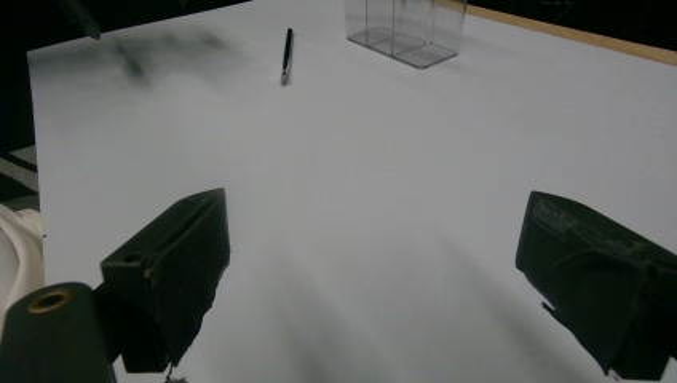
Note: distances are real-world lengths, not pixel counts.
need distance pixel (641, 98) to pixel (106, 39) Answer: 0.621 metres
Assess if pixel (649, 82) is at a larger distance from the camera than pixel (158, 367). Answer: yes
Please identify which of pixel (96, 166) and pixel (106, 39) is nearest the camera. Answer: pixel (96, 166)
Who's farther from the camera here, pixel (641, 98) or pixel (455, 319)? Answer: pixel (641, 98)
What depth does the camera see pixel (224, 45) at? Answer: 0.429 metres
